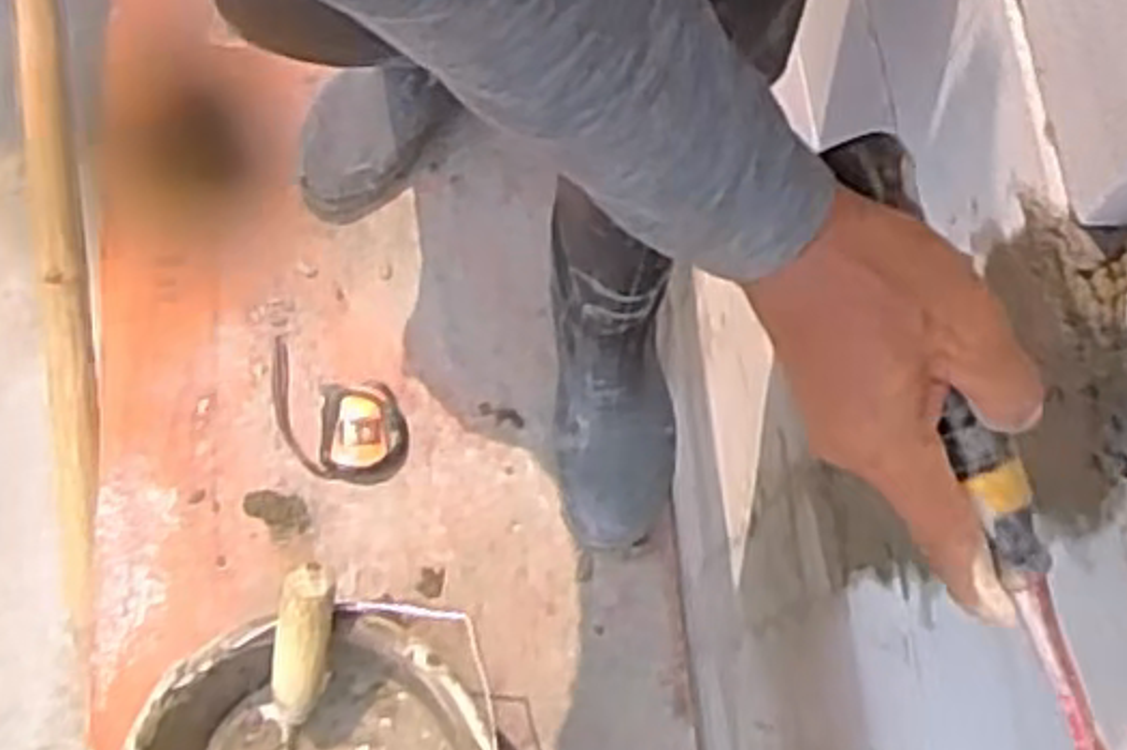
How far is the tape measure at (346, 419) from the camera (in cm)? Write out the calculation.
Edge pixels: (269, 387), (408, 451)
Real size ≈ 12.1 cm
Apparent size = √((408 - 269)² + (451 - 387)²) = 153 px
Focal length ≈ 1300 px
Depth = focal length · real size / apparent size = 1300 · 12.1 / 153 = 102.8 cm
